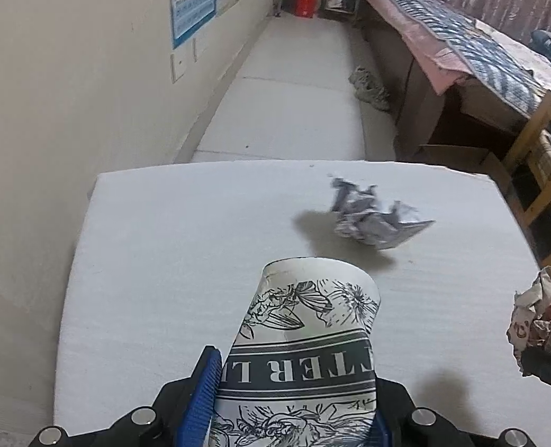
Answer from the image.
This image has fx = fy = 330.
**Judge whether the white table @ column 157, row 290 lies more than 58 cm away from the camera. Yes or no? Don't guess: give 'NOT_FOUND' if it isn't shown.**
no

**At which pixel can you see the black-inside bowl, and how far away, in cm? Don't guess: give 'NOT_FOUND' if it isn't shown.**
NOT_FOUND

